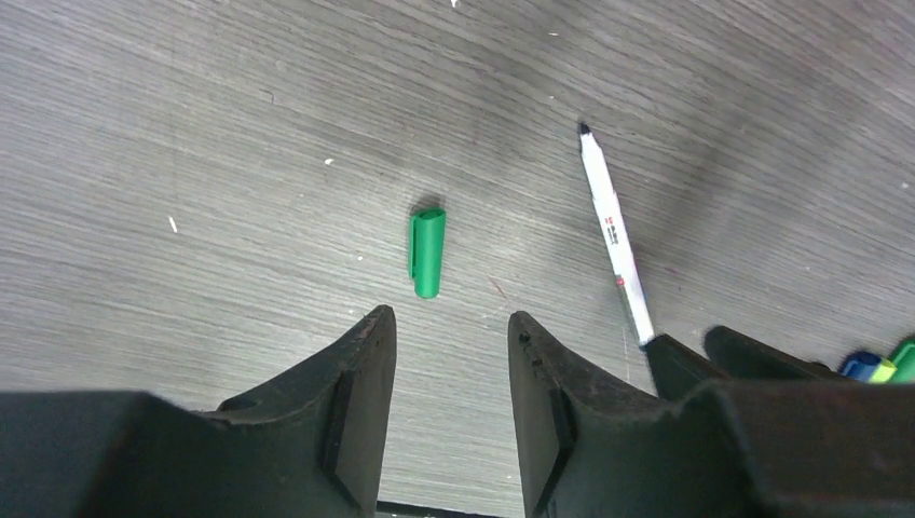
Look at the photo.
Taken left-right from the claw, the green cap @ (428, 256) is located 0.009 metres to the left.
The forward distance from the fingertips along the tool axis to the green cap @ (428, 256) is 0.045 metres.
